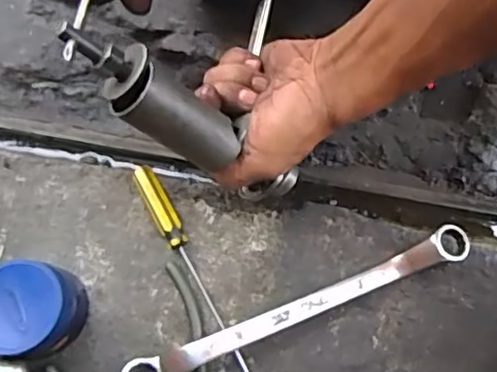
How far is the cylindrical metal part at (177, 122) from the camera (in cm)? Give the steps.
Opposite edges: (61, 25), (273, 197)
Real span ≈ 16.8 cm
Apparent span = sqrt((273 - 61)^2 + (197 - 25)^2) = 273 px
Focal length ≈ 590 px
Depth = focal length * real span / apparent span = 590 * 16.8 / 273 = 36.3 cm
